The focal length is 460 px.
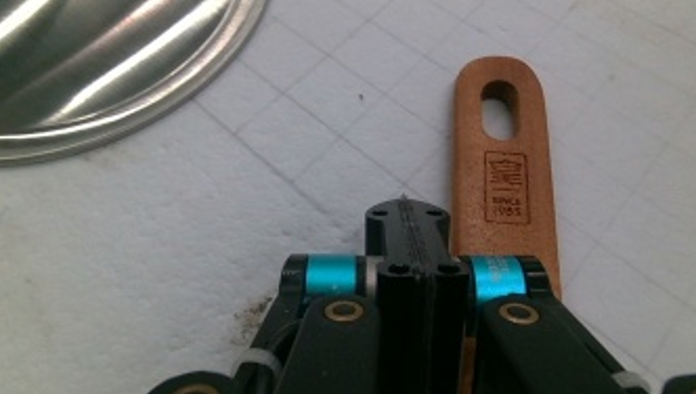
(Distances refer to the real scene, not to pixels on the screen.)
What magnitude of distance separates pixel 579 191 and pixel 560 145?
15 mm

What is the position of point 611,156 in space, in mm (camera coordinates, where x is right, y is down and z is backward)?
(74, -11, -126)

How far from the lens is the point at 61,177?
0.434 ft

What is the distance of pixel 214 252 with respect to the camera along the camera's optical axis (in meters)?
0.119

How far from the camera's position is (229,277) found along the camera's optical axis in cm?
11.6

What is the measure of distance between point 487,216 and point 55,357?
11.0 cm

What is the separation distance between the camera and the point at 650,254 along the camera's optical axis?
0.369 ft

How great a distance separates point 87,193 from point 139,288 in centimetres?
3.4

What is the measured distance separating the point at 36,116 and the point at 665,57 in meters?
0.192

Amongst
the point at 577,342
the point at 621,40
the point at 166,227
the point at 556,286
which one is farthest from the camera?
the point at 621,40

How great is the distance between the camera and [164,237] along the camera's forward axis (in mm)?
122

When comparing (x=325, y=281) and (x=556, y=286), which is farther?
(x=556, y=286)

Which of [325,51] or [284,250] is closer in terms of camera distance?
[284,250]

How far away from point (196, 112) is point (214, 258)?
0.159ft

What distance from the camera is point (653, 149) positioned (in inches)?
4.98

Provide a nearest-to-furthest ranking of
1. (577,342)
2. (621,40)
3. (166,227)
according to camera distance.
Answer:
(577,342) < (166,227) < (621,40)

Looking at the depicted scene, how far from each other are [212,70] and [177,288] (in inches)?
2.72

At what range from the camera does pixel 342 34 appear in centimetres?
15.2

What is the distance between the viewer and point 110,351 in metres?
0.109

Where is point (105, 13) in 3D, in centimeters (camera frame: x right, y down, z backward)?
(-7.9, -6.0, -15.3)

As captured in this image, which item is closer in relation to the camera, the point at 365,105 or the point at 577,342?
the point at 577,342

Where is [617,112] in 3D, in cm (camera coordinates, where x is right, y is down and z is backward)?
(7.9, -2.5, -13.3)

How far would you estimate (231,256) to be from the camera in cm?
11.8
